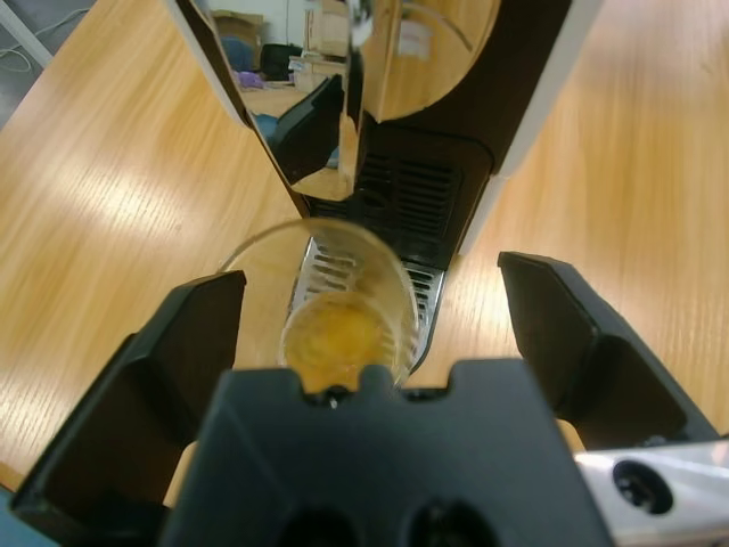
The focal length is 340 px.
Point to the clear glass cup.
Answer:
(343, 299)

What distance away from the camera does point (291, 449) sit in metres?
0.05

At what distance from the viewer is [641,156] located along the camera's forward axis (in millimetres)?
238

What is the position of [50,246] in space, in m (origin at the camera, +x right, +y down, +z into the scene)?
(-0.241, -0.037, 0.249)

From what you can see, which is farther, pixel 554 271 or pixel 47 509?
pixel 554 271

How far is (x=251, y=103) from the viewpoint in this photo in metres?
0.07

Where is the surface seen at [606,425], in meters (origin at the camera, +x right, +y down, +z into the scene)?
(0.053, 0.030, 0.077)

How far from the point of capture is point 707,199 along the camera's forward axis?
0.23m

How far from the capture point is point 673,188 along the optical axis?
229 millimetres

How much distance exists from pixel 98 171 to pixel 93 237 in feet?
0.20

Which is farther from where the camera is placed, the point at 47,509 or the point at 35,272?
the point at 35,272

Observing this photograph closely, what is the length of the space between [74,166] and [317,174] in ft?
1.01

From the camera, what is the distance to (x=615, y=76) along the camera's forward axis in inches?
10.25

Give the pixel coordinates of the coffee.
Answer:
[333, 337]

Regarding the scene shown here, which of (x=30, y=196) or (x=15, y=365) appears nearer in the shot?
(x=15, y=365)

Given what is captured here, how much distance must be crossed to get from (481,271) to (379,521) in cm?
20.0

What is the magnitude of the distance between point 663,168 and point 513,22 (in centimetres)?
24.7

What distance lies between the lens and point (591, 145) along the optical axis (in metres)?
0.24

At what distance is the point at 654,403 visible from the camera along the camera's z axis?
2.54 inches
